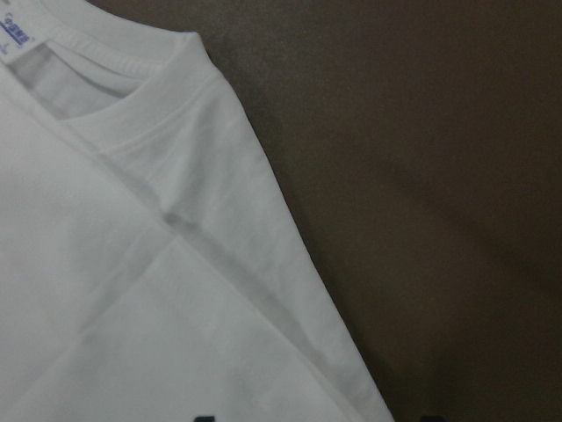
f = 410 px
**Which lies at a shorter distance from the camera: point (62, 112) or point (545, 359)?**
point (545, 359)

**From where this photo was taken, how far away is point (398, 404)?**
15.5 centimeters

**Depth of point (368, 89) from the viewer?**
17.7 centimeters

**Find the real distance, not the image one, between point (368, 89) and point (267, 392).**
13.3 centimeters

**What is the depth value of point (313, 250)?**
17.0 centimeters

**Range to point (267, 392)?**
16.0 centimeters

